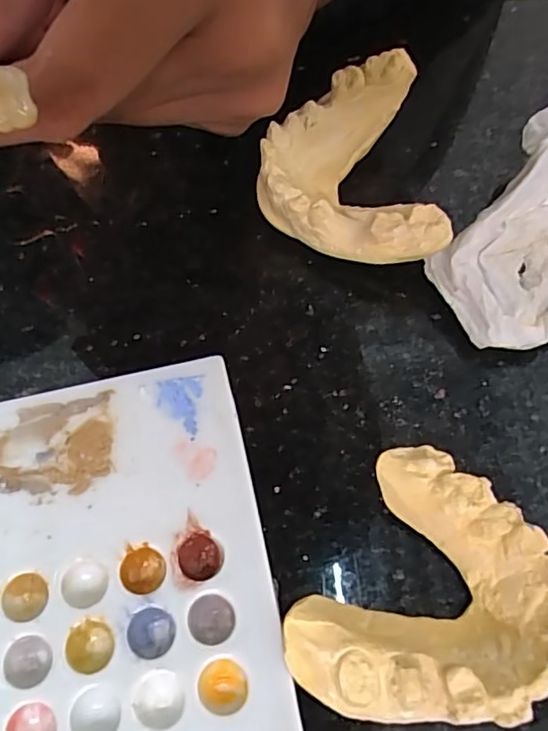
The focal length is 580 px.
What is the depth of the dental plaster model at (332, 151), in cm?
18.0
